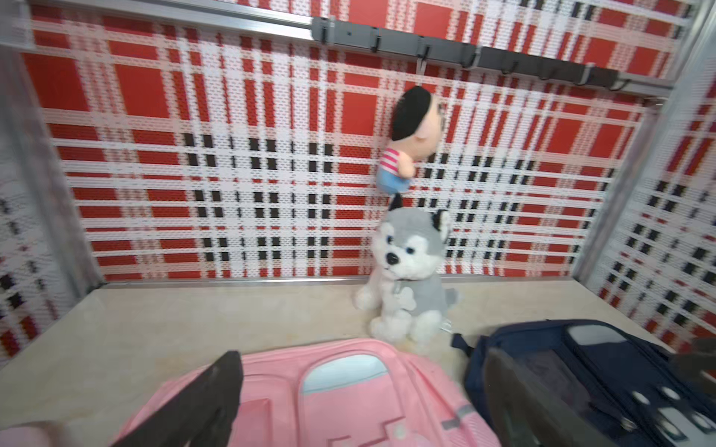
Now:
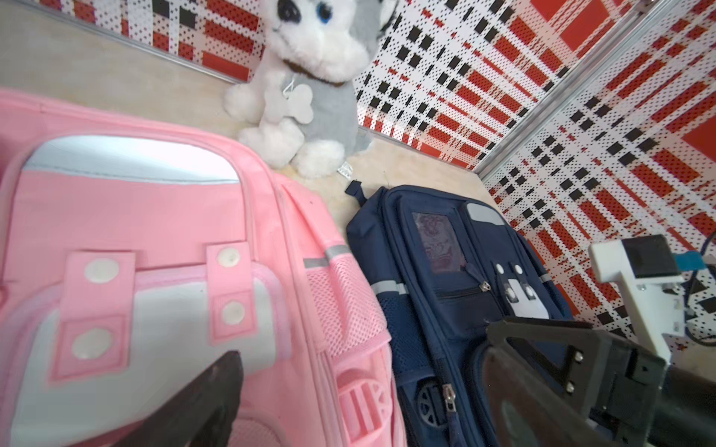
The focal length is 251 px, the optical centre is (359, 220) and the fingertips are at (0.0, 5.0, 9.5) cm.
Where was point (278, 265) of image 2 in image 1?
[426, 431]
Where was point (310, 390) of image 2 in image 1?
out of view
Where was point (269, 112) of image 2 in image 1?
[387, 307]
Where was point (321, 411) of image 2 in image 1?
out of view
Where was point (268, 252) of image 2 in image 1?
[417, 421]
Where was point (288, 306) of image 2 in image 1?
out of view
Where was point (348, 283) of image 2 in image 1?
[481, 441]
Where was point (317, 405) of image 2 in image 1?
out of view
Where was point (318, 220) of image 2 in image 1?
[442, 386]
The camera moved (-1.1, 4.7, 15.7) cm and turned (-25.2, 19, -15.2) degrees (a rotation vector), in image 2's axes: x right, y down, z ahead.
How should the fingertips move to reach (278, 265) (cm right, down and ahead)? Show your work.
Same point in image 1: (426, 431)
Lens distortion: small, but non-square pixels can throw off triangulation
Depth by eye: about 19.1 cm
Right of the camera: about -6.2 cm
Down from the camera: about 3.2 cm
Offset = (right, down, depth) - fingertips = (-6.2, 3.2, 19.1) - (0.0, 5.0, 9.5) = (-6.2, -1.8, 9.6) cm
Would the fingertips close on that exact spot? no
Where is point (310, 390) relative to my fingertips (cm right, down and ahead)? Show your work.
Same point in image 1: out of view, so can't triangulate
Depth by eye: about 15.7 cm
Right of the camera: about -3.1 cm
Down from the camera: about 10.0 cm
Offset = (right, down, depth) - fingertips = (-3.1, 10.0, 15.7) - (0.0, 5.0, 9.5) = (-3.1, 5.0, 6.2) cm
Would the fingertips close on that exact spot? no
